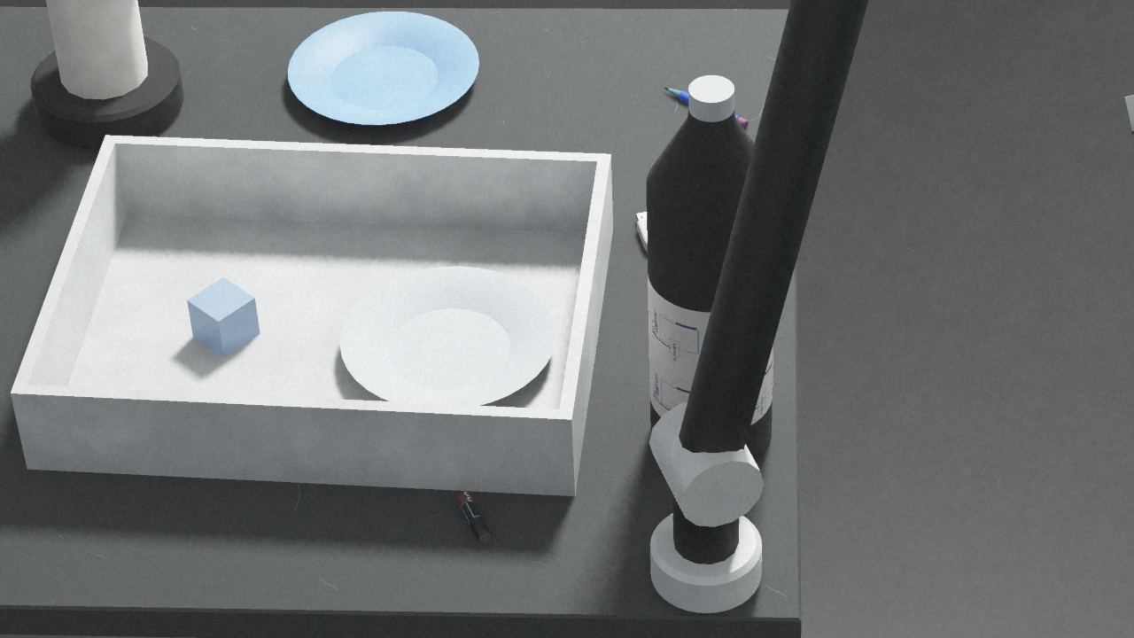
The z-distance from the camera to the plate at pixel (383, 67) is 240 centimeters.
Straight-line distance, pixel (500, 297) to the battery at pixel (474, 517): 23 centimeters.
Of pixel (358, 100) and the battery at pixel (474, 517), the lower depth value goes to the battery at pixel (474, 517).
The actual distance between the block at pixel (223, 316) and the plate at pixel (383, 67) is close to 37 centimeters.
